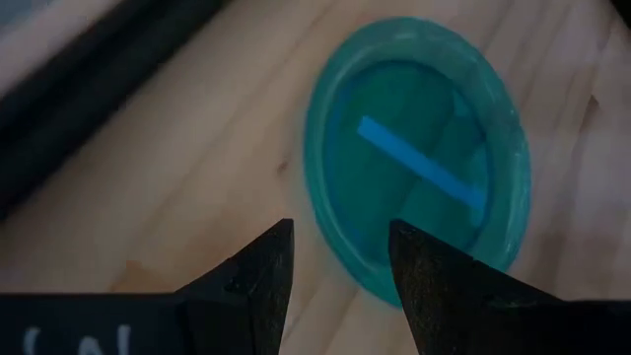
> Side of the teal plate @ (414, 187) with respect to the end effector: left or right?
Right.
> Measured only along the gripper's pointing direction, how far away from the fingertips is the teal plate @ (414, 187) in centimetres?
~6.7 centimetres.
